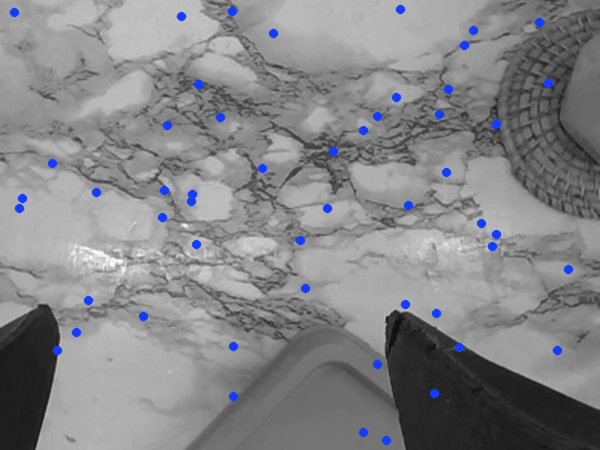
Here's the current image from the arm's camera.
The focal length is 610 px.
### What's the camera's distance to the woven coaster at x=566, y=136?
31.6 cm

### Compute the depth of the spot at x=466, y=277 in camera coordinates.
31.2 cm

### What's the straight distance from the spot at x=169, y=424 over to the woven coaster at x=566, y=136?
24.7 cm

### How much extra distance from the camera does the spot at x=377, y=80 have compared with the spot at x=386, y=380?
5.2 cm

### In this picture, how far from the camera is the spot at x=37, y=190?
30.2 cm

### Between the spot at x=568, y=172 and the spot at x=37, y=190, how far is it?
26.9 cm

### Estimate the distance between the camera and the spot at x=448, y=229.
31.4 cm

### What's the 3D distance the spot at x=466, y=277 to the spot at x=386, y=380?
7.7 cm

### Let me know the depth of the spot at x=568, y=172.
31.4 cm

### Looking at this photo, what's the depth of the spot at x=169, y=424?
29.5 cm

